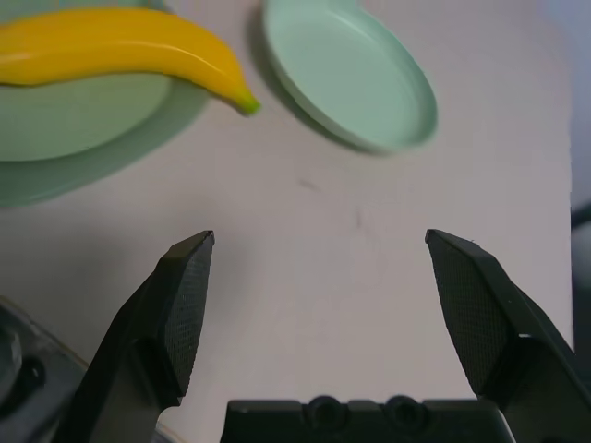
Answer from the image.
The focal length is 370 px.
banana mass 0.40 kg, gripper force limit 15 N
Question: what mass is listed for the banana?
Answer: 0.40 kg

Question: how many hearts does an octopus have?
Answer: three

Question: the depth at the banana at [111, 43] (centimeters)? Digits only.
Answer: 22.3

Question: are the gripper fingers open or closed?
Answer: The gripper fingers are open.

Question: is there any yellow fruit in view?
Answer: yes, there is

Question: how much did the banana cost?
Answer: can't tell from the photo

